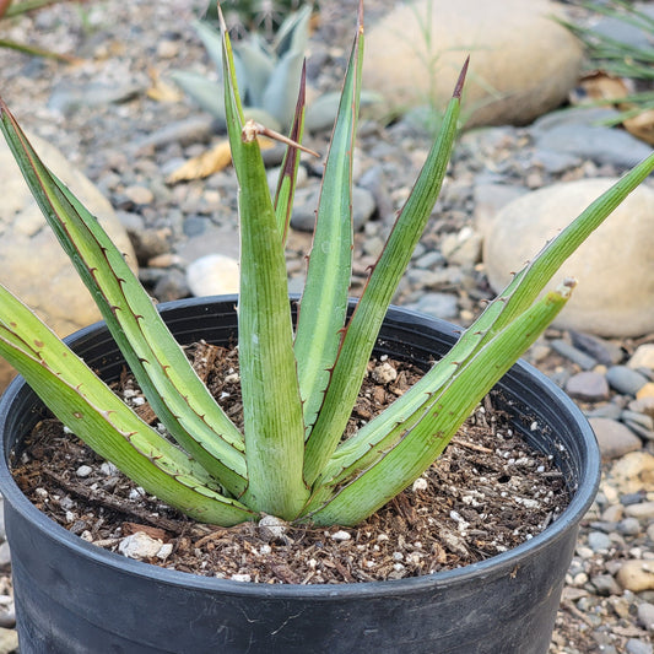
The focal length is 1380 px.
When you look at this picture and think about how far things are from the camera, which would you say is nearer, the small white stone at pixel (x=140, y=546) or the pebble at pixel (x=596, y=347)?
The closer one is the small white stone.

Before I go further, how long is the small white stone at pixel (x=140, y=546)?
0.014 metres or so.

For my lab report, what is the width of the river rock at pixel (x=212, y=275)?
Close to 0.028 metres.

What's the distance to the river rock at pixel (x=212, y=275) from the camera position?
0.730 metres, roughly.

